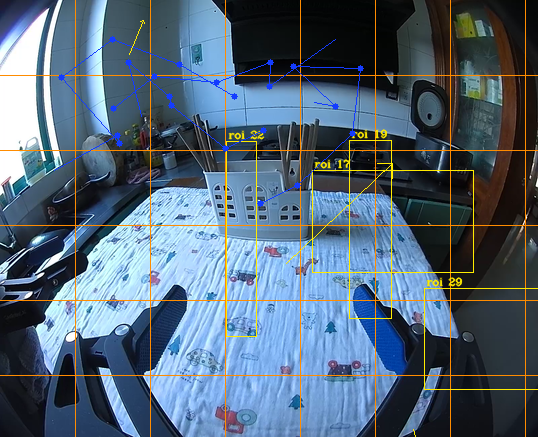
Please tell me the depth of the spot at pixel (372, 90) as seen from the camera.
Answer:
859 mm from the camera.
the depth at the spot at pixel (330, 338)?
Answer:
About 234 mm from the camera.
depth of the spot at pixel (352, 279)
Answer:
Roughly 310 mm from the viewpoint.
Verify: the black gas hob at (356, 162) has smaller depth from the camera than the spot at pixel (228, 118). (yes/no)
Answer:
yes
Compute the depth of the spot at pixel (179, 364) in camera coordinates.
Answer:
Roughly 207 mm.
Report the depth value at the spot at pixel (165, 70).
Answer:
Somewhere near 927 mm.
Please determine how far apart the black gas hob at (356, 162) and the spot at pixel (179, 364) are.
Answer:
Somewhere around 940 mm.
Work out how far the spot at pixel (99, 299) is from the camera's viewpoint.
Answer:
The depth is 280 mm.
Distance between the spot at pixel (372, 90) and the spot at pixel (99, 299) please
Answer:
About 1403 mm.
